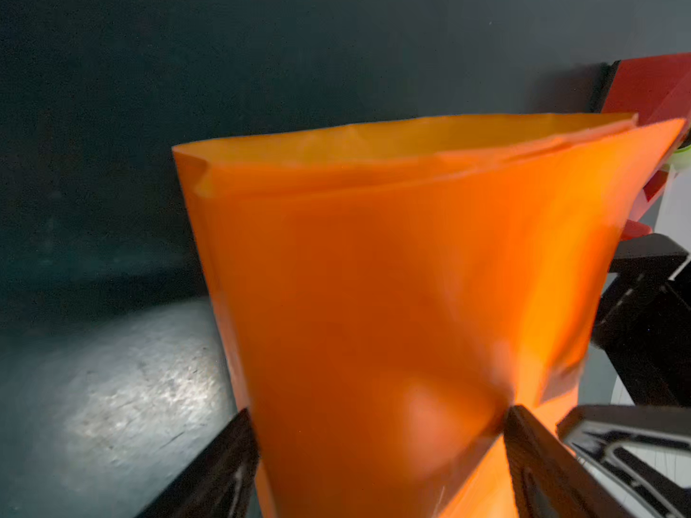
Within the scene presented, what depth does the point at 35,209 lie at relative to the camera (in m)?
0.09

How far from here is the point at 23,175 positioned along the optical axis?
9.1cm

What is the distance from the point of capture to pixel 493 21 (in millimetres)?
163

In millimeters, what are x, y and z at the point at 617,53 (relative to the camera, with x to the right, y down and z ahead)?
(241, -171, 251)

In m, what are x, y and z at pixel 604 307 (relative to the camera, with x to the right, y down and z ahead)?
(0.130, 0.023, 0.146)

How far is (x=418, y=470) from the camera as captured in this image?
0.08 meters

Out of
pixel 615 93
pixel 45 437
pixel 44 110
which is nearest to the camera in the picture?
pixel 44 110

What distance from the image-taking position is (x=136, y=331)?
11.5 cm

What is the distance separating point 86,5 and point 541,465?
155 mm

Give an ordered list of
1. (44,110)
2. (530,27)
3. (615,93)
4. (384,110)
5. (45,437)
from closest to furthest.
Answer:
(44,110), (45,437), (384,110), (530,27), (615,93)

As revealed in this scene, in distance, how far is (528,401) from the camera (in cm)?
10.2

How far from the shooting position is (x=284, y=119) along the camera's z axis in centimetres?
12.0

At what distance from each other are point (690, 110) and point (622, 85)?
0.183 ft

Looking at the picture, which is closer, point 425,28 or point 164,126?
point 164,126

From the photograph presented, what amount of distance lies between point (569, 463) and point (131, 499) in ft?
0.48

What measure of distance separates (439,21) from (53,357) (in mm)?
189

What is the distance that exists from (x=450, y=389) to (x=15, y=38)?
132mm

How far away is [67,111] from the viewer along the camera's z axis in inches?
3.62

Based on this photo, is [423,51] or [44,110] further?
[423,51]

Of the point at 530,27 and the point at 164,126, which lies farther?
the point at 530,27

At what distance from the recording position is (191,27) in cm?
9.9

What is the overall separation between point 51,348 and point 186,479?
0.207 ft

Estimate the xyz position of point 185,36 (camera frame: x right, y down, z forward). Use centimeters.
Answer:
(-4.7, -6.2, 9.9)
